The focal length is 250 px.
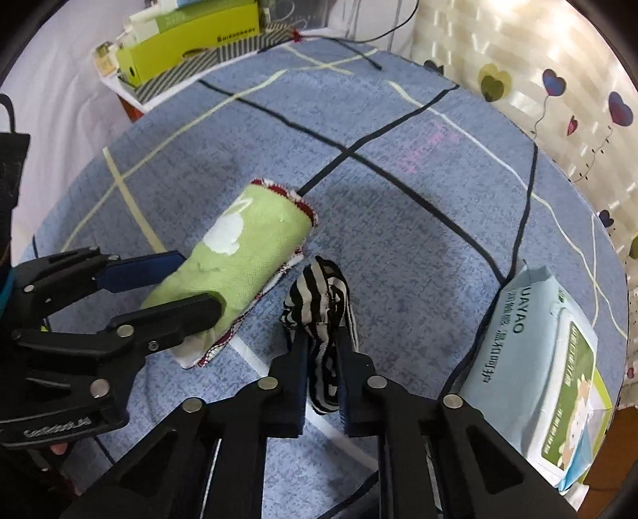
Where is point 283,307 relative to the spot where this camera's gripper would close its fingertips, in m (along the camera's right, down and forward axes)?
(-0.022, -0.016, 0.012)

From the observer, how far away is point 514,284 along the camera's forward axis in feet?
0.437

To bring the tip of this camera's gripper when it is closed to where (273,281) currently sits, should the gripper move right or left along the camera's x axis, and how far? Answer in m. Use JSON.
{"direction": "left", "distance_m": 0.026}

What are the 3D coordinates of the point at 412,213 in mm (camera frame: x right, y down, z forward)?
(69, -42, 167)

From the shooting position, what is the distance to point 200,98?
220mm

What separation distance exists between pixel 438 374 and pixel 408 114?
0.253 meters

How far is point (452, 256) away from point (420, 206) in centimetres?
4.4

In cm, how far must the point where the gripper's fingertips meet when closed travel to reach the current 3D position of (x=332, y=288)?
2.9

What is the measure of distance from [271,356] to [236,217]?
3.12 inches

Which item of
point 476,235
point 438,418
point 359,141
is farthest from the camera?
point 359,141

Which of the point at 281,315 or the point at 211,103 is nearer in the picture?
the point at 281,315

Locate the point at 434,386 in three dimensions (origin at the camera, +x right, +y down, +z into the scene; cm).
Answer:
(7.0, 7.0, 12.6)

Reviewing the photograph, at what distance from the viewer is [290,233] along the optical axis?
0.126m

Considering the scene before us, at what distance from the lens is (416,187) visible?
0.577 feet

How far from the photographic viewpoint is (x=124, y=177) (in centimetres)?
17.7

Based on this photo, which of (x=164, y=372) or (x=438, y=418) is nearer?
(x=438, y=418)

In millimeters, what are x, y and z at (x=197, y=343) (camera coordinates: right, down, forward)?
(-60, 36, 107)

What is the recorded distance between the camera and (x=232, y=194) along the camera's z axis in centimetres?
16.9

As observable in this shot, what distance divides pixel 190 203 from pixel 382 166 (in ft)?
0.508

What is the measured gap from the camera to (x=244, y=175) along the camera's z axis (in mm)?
175

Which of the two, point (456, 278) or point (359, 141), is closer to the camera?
point (456, 278)

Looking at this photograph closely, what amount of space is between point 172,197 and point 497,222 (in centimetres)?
27.8

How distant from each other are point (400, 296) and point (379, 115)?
186 millimetres

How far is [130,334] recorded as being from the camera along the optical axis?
0.070 meters

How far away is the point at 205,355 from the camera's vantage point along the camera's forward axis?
117 millimetres

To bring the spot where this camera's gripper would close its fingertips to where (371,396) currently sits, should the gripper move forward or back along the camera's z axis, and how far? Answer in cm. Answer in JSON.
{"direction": "back", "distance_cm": 5.7}

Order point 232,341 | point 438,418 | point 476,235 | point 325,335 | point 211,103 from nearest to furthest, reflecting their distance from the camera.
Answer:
point 438,418
point 325,335
point 232,341
point 476,235
point 211,103
